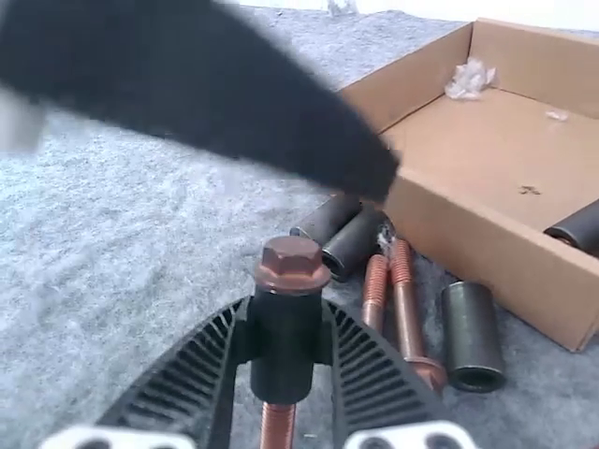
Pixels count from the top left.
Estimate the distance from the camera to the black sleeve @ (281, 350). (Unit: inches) 4.3
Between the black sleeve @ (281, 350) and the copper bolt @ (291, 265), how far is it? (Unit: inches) 0.9
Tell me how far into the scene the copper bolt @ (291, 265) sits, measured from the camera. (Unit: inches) 4.1
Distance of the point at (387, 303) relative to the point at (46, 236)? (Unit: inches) 7.7
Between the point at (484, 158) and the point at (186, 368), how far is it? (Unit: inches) 7.8
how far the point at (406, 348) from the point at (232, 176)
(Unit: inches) 6.1
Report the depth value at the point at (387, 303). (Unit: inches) 6.7
